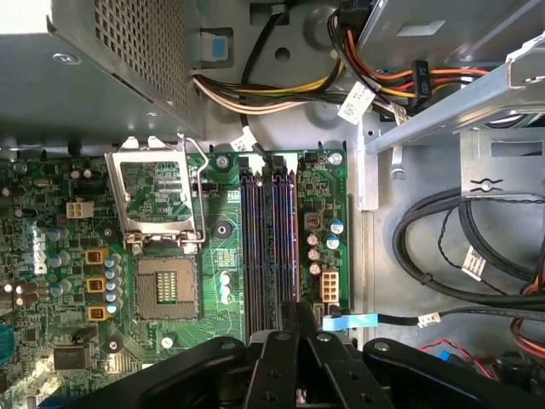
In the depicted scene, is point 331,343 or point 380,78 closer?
point 331,343

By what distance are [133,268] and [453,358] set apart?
0.221 m

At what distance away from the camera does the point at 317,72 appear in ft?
0.726

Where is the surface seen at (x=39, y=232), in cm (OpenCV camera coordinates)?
(-15.3, 1.6, 21.8)

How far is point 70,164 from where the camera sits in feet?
0.704

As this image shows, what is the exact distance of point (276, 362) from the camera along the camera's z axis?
0.312ft

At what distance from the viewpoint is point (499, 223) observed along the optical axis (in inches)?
8.81

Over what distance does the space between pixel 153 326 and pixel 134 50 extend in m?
0.171

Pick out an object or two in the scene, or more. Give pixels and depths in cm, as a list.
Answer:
- ram (285, 246): 21.0 cm
- open processor socket (163, 281): 21.7 cm

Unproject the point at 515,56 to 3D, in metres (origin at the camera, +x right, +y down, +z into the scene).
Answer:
(0.056, -0.035, 0.078)

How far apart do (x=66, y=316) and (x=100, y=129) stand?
0.423 ft

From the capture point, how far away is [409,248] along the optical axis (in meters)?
0.231

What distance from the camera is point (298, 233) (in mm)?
208

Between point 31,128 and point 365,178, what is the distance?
191mm

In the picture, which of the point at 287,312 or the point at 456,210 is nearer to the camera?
the point at 287,312

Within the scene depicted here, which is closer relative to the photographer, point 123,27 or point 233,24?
point 123,27

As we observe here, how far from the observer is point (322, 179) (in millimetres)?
215

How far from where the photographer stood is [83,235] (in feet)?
0.713
